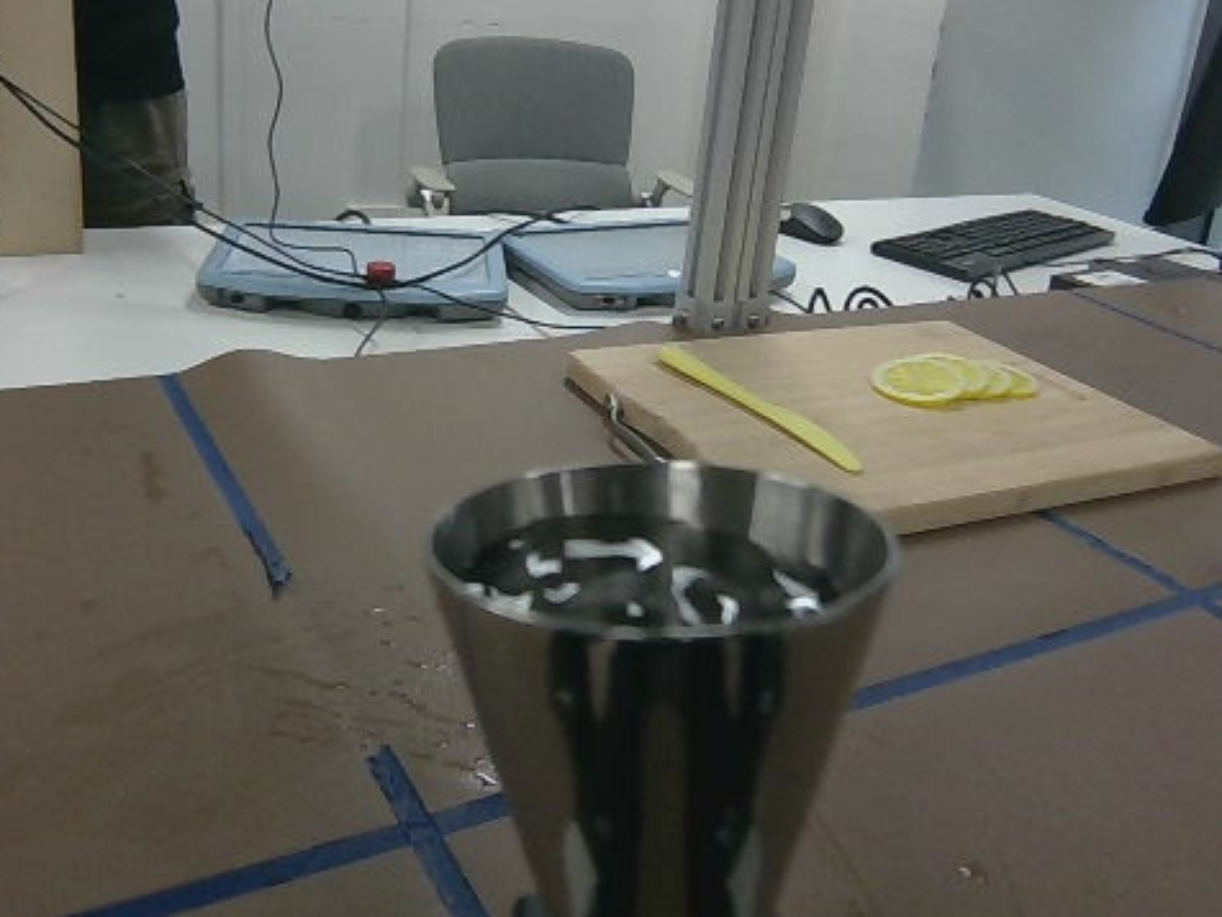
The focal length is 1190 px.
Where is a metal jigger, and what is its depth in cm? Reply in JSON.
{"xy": [658, 753], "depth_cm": 20.8}
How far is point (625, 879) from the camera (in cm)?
22.0
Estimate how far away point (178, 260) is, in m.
1.26
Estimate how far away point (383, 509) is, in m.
0.58
